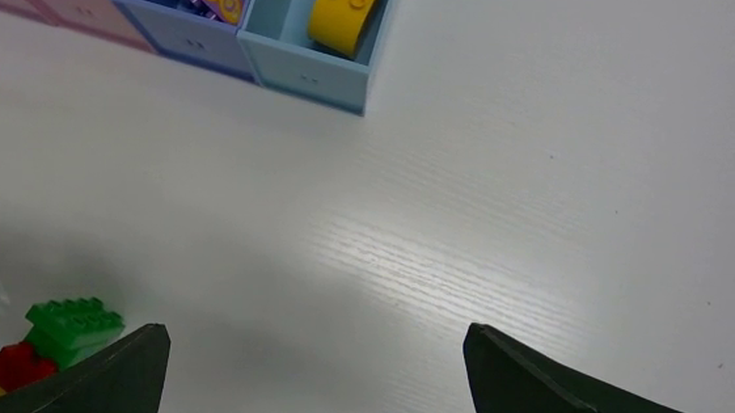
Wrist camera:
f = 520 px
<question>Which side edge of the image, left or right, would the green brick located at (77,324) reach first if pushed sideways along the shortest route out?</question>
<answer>Left</answer>
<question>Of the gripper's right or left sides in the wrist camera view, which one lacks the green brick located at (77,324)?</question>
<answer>Right</answer>
